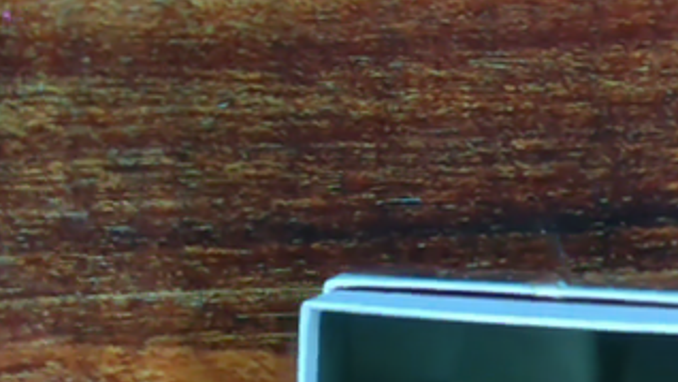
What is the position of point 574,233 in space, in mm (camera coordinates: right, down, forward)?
(88, 16, 355)

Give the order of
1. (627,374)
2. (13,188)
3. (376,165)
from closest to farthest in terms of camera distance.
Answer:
(627,374) < (376,165) < (13,188)

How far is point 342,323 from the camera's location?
340mm

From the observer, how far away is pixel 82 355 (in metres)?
0.389

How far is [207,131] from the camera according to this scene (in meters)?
0.380

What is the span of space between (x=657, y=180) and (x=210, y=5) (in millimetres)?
184

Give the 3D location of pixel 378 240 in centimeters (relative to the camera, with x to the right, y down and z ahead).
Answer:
(1.5, 1.9, 36.9)

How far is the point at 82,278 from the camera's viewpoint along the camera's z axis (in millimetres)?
389

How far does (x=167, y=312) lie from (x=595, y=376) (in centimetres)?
16.5

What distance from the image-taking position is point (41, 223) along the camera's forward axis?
392mm

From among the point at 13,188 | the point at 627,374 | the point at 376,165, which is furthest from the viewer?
the point at 13,188

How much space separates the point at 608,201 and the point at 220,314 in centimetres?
15.4

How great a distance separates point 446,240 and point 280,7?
11.0 centimetres

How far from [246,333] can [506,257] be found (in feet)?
0.341

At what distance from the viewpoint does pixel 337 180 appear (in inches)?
14.63

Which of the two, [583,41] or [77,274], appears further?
[77,274]

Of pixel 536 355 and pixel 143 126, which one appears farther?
pixel 143 126

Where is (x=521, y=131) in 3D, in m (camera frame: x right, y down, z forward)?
(0.069, -0.023, 0.359)

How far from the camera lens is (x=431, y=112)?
14.38 inches

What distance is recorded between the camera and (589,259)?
13.95 inches

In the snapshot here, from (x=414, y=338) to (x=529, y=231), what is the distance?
59mm

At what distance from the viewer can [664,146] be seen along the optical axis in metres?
0.350
